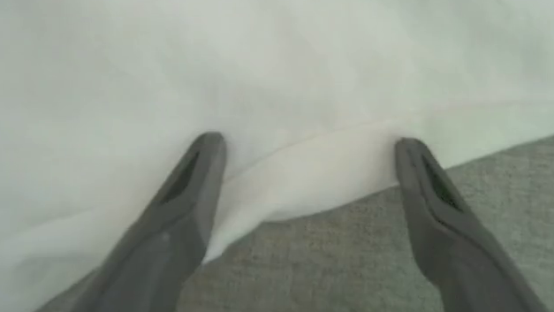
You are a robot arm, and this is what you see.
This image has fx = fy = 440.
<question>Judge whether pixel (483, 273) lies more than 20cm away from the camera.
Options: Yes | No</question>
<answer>No</answer>
